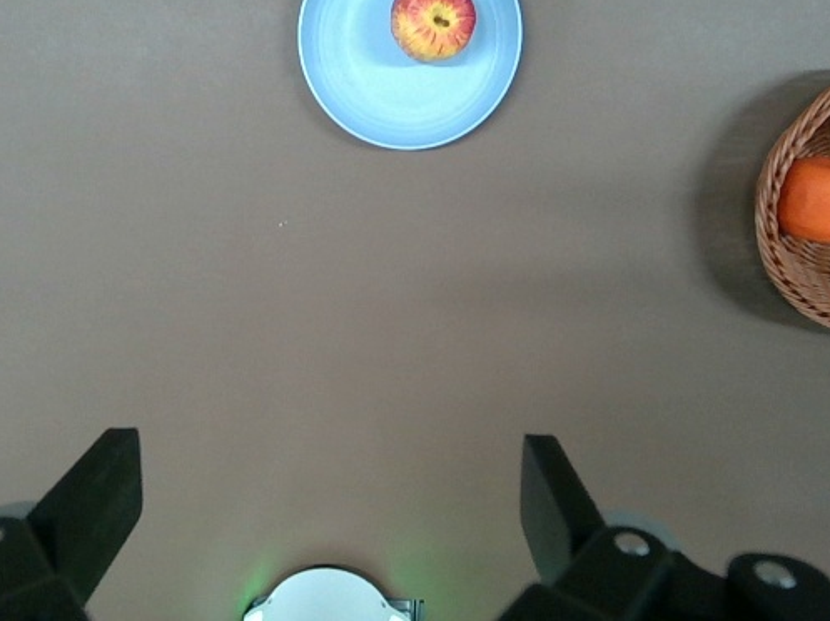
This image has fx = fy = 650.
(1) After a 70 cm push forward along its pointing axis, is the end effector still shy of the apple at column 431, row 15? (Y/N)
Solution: N.
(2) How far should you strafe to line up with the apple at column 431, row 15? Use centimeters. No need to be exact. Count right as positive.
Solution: 6
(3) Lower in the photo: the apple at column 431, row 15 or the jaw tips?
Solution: The jaw tips.
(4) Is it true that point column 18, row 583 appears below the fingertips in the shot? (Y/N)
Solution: Y.
